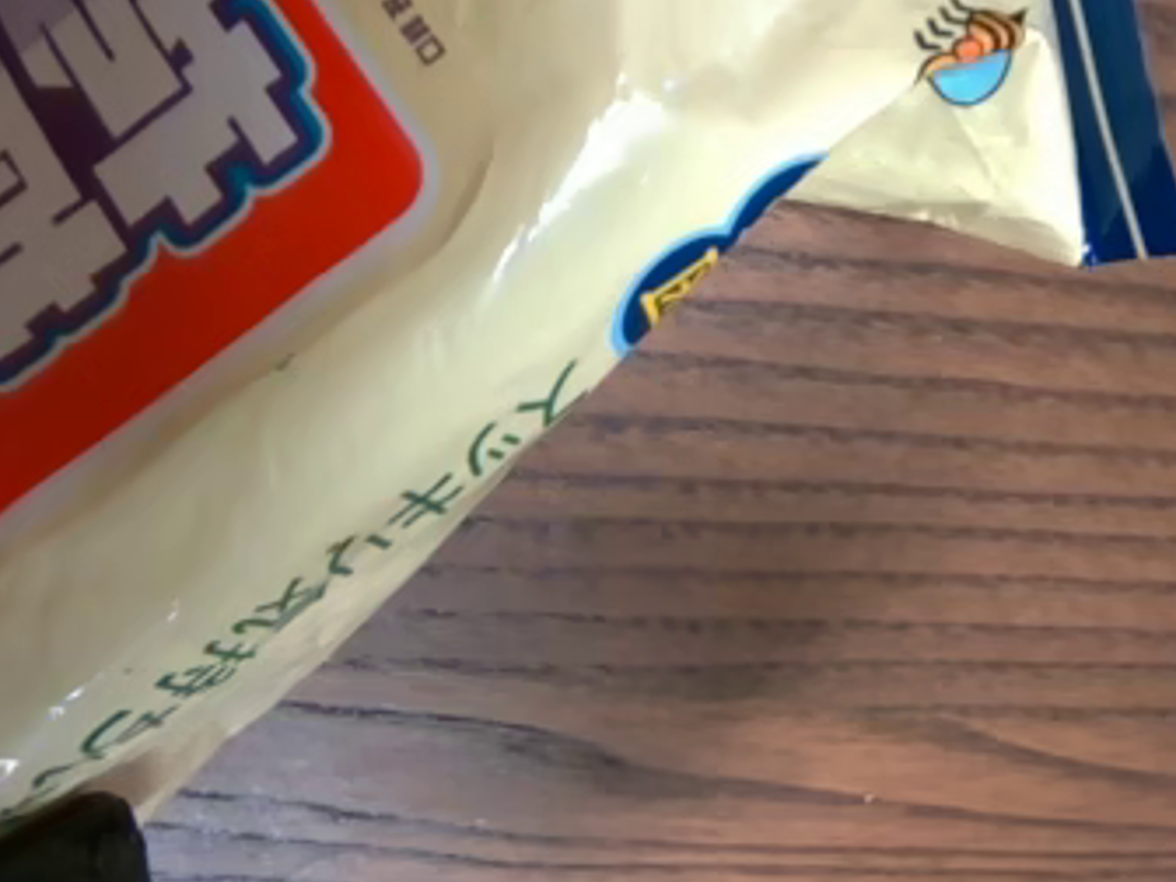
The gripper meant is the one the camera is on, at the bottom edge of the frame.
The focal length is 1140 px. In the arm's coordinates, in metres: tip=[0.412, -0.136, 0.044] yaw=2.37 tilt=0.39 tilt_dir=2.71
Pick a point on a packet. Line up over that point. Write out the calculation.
Packet: at (183, 155)
Where the gripper would land: (562, 600)
Offset right in the image ≈ -0.034 m
Offset up in the image ≈ 0.056 m
Image right, in the arm's axes = (cos(yaw), sin(yaw)) = (cos(2.37), sin(2.37)) = (-0.717, 0.697)
Image up, in the arm's axes = (-sin(yaw), cos(yaw)) = (-0.697, -0.717)
Move = offset right × image right + offset up × image up = -0.034 × (-0.717, 0.697) + 0.056 × (-0.697, -0.717) = (-0.015, -0.064) m
New position = tip + move = (0.412, -0.136) + (-0.015, -0.064) = (0.397, -0.200) m
Distance to move = √((-0.015)² + (-0.064)²) = 0.066 m
Lined up to begin with (within 0.02 m)? 0.066 ≥ 0.02, so no
